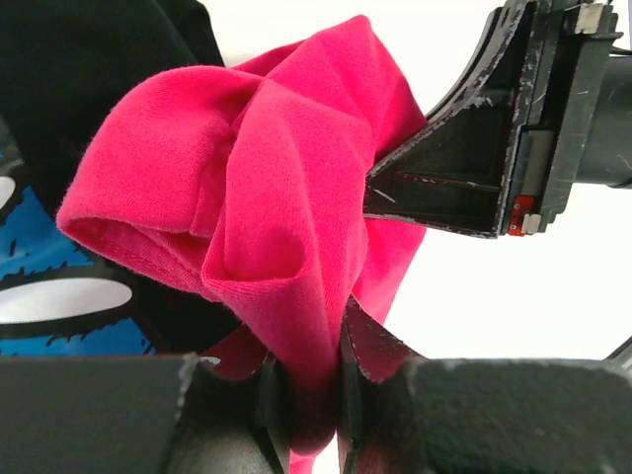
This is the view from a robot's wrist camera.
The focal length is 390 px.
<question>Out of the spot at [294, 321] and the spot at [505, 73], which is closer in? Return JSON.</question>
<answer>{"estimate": "spot at [294, 321]"}</answer>
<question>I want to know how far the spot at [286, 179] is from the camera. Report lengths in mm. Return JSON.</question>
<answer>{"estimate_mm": 103}</answer>
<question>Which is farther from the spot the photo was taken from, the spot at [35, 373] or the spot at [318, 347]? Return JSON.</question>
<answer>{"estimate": "spot at [318, 347]"}</answer>
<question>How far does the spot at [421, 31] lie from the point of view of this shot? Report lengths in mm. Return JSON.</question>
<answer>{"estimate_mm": 367}</answer>
